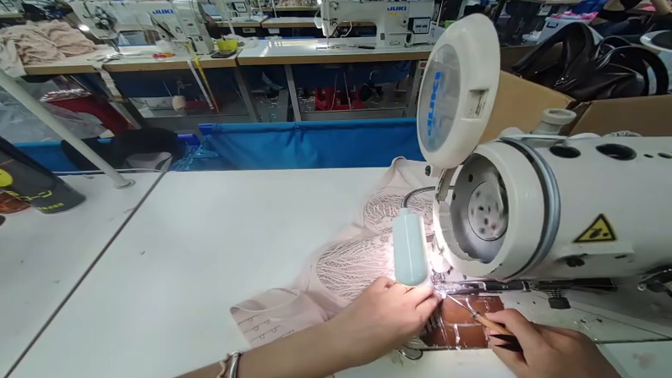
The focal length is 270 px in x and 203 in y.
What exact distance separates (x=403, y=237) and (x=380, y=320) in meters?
0.10

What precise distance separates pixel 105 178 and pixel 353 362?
62.5 centimetres

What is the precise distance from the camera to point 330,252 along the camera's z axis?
345mm

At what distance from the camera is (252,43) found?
5.349 ft

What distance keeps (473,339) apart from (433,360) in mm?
56

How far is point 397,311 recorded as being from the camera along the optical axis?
0.725ft

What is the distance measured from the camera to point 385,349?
210mm

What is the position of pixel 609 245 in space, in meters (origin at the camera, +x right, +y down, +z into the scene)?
(0.136, 0.037, 0.122)

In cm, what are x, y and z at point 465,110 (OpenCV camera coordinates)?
(7.3, -5.6, 16.0)

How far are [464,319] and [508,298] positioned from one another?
69 millimetres

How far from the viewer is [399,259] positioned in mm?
211

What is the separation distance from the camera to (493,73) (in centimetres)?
14.7

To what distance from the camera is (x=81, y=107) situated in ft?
6.99

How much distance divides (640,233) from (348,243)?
27.7cm

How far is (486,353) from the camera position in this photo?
23.5 cm

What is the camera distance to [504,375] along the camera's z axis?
0.21 metres

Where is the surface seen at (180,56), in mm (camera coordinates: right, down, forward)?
(-740, -821, 1498)
